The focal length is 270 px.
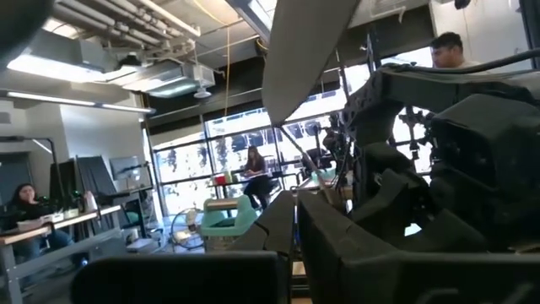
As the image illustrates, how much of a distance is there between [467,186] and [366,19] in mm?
4509

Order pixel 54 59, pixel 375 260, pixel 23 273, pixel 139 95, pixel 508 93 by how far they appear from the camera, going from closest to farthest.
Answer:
pixel 375 260
pixel 508 93
pixel 23 273
pixel 54 59
pixel 139 95

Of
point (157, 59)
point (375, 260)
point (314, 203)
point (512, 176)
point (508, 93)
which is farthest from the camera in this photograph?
point (157, 59)

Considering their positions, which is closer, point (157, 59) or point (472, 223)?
point (472, 223)

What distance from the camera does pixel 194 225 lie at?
3.758 m

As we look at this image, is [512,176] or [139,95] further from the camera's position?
[139,95]

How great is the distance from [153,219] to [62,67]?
2.485m

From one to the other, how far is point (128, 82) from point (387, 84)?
16.348ft

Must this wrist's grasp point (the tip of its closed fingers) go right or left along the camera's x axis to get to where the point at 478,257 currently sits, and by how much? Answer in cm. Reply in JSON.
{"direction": "right", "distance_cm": 1.7}

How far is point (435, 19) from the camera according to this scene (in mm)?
3728

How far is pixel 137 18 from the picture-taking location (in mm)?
3063

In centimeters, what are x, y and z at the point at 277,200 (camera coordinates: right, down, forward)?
(0.2, 1.6, 9.3)

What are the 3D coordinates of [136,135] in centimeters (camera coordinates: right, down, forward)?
(-249.5, -35.1, 500.8)

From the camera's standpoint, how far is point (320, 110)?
416.4 cm

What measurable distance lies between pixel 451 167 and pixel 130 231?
453.0 cm

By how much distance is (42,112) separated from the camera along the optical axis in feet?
13.608

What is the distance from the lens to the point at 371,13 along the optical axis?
3976 mm

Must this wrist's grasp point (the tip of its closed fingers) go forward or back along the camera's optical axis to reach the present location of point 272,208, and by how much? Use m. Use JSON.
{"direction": "back", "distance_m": 0.024}

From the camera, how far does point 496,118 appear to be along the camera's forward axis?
15.6 cm

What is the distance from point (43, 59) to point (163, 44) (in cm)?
134.3

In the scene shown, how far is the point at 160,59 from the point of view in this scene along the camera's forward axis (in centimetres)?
381.7

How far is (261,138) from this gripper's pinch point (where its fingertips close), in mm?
4481

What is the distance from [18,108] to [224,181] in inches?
129.80

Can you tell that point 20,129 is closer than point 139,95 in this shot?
Yes

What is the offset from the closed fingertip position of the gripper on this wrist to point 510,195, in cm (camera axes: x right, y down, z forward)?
(12.7, 0.4, 4.6)

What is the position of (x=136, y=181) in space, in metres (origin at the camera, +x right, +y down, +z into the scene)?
(-2.073, 0.419, 4.160)

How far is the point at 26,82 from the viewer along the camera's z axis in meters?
3.571
